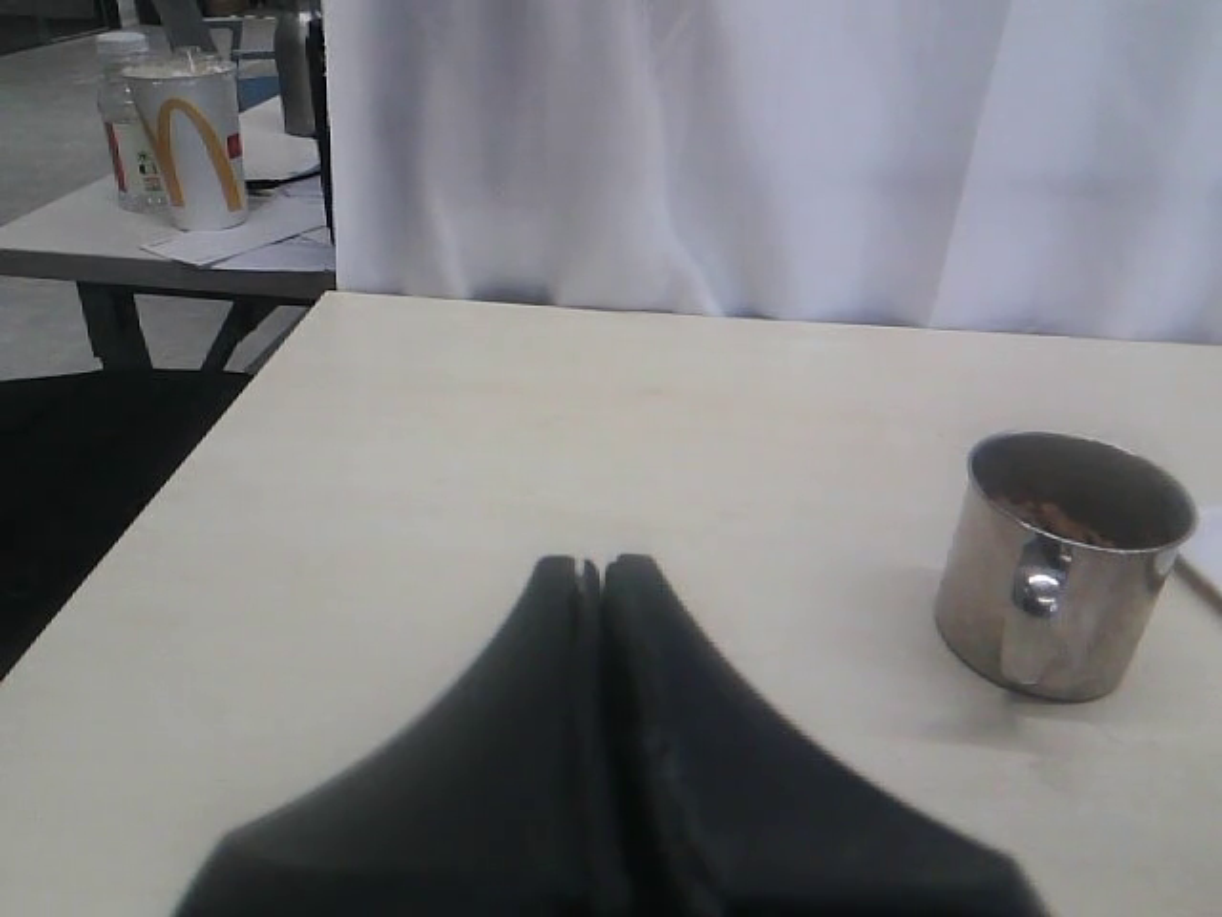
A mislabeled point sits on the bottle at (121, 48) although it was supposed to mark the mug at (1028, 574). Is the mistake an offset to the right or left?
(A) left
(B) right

A

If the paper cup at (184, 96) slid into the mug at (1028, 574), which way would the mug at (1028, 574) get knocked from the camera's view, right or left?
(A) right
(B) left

A

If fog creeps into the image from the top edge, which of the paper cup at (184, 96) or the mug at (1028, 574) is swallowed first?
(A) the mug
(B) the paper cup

B

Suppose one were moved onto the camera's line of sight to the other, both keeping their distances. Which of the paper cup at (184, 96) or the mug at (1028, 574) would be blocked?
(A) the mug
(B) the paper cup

B

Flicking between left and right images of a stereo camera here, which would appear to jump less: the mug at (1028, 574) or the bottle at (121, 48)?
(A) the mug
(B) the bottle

B

